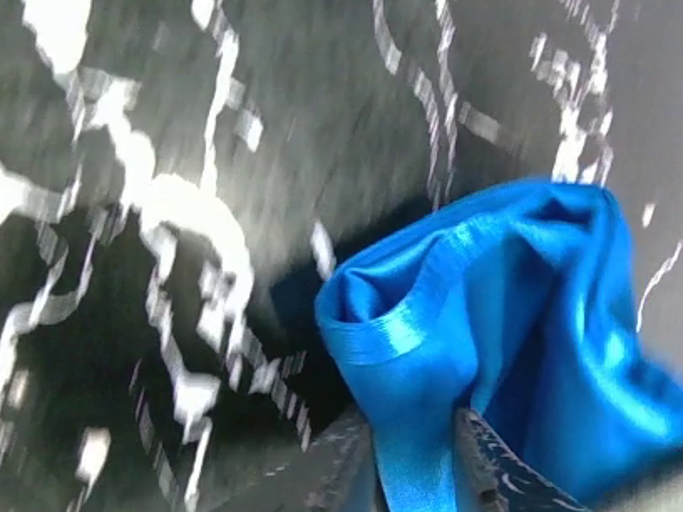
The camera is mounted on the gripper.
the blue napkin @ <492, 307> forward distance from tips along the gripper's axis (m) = 0.013
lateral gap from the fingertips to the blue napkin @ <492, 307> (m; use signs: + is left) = -0.018
